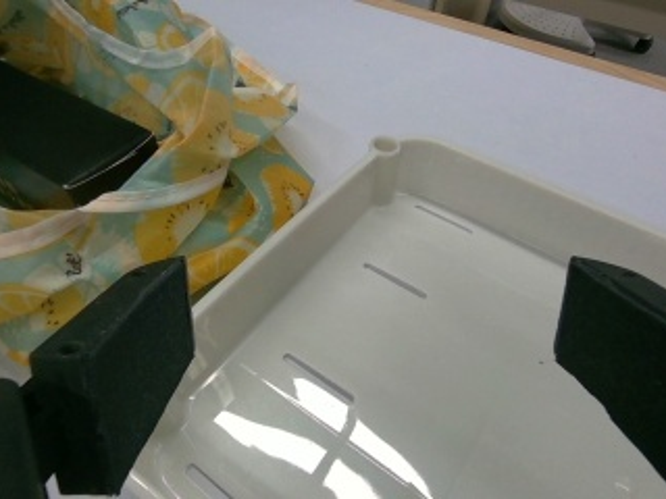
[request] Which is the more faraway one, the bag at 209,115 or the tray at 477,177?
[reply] tray
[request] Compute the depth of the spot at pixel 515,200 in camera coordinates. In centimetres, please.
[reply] 23.3
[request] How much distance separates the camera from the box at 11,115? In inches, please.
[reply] 8.4
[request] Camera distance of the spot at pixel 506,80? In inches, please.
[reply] 14.5
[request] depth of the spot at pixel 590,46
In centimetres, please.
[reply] 163.2
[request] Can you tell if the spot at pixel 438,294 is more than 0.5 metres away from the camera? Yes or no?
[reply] no
